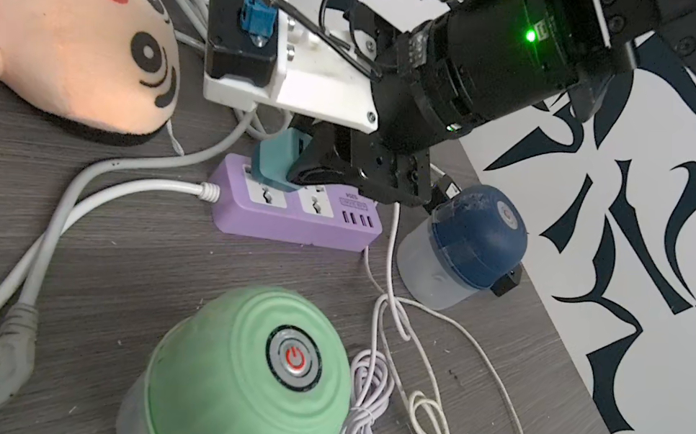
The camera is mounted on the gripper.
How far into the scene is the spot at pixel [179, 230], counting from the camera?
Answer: It's 13.6 in away.
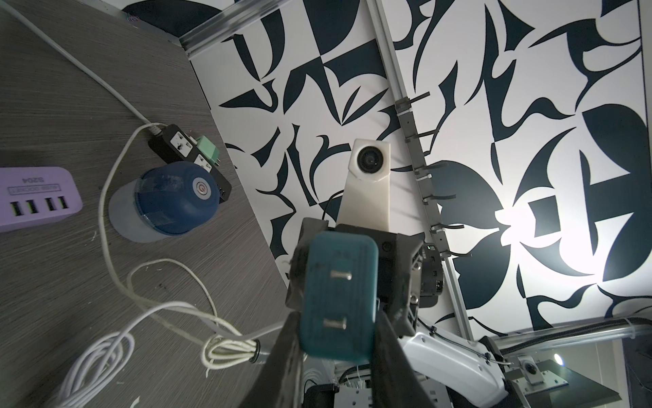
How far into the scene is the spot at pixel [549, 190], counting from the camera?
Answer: It's 22.1 in away.
